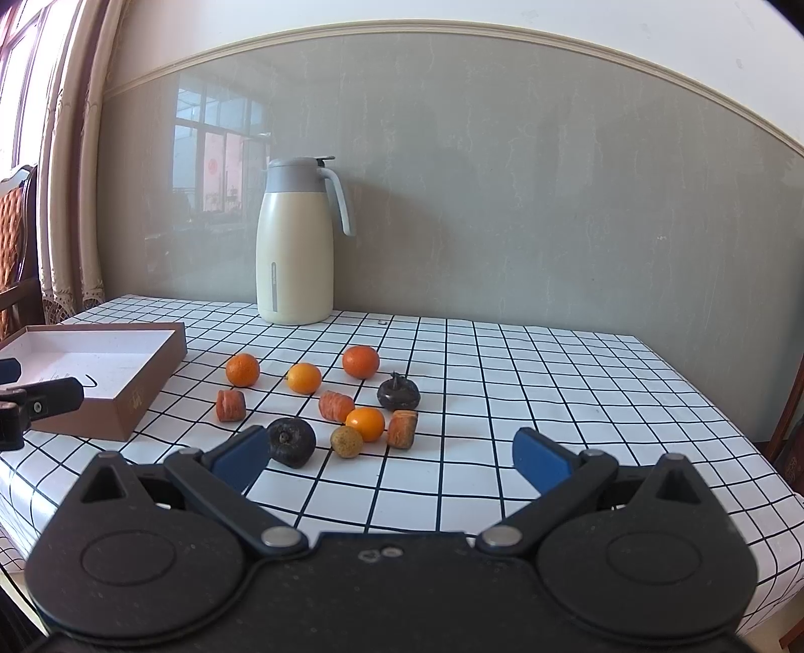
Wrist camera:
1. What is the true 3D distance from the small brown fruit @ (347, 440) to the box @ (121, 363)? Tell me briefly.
Estimated: 36.5 cm.
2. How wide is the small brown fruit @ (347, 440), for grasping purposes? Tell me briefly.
roughly 2.7 cm
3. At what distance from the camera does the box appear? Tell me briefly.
41.9 cm, roughly.
